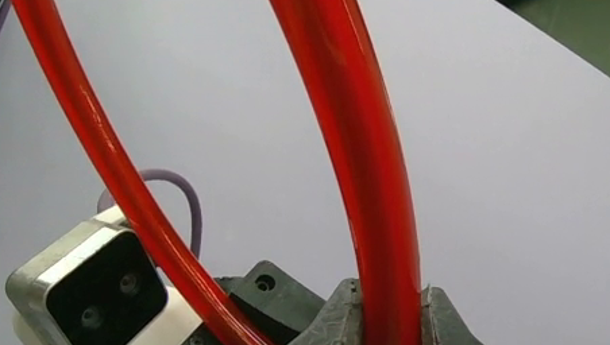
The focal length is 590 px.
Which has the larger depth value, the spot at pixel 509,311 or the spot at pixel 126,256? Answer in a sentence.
The spot at pixel 509,311 is the more distant one.
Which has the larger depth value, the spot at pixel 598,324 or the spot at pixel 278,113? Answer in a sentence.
The spot at pixel 598,324 is the more distant one.
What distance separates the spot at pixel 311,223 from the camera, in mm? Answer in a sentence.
It's 679mm away.
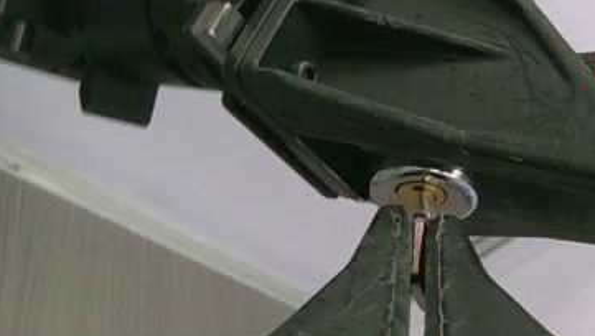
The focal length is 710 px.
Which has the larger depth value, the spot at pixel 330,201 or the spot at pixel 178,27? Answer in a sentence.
The spot at pixel 330,201 is the more distant one.
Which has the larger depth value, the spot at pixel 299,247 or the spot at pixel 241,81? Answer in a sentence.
The spot at pixel 299,247 is the more distant one.
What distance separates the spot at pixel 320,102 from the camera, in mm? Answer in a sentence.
It's 149mm away.
